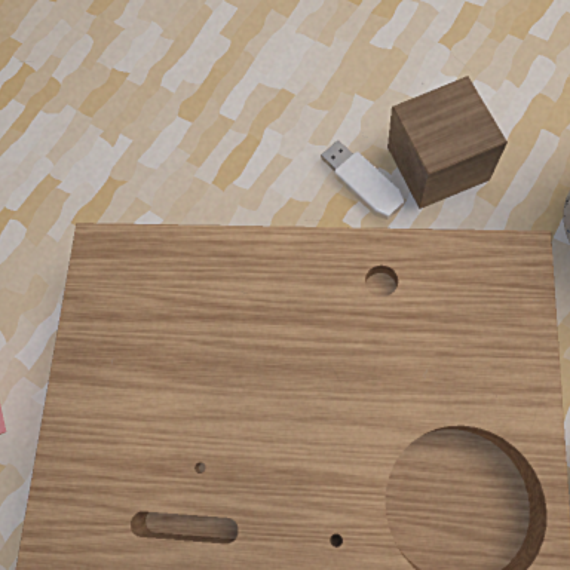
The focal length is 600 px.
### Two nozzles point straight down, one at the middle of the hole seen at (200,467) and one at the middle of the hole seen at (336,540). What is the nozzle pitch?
55 mm

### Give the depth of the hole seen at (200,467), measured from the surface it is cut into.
7 mm

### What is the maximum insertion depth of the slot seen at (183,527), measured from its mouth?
17 mm

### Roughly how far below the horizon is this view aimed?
72°

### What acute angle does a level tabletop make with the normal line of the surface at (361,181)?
89°

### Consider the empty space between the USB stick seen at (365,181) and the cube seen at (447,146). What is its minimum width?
6 mm

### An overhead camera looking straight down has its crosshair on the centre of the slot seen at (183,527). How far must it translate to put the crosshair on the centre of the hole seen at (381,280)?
117 mm

